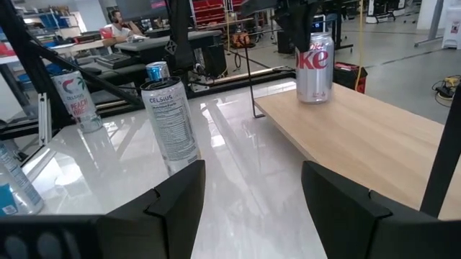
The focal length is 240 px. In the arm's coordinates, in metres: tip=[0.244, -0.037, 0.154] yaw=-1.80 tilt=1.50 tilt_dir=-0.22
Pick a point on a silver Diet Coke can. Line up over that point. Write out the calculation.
Silver Diet Coke can: at (314, 68)
Spot straight below the gripper: below the picture
Gap right in the picture ≈ 0.130 m
Gap up in the picture ≈ 0.337 m
Picture right, in the arm's axes = (cos(yaw), sin(yaw)) = (cos(-1.80), sin(-1.80)) = (-0.227, -0.974)
Picture up, in the arm's axes = (-sin(yaw), cos(yaw)) = (0.974, -0.227)
Move = gap right × picture right + gap up × picture up = 0.130 × (-0.227, -0.974) + 0.337 × (0.974, -0.227) = (0.299, -0.203) m
New position = tip + move = (0.244, -0.037) + (0.299, -0.203) = (0.543, -0.240) m
Distance to move = √(0.299² + (-0.203)²) = 0.361 m
Lined up to begin with (within 0.02 m)? 0.361 ≥ 0.02, so no
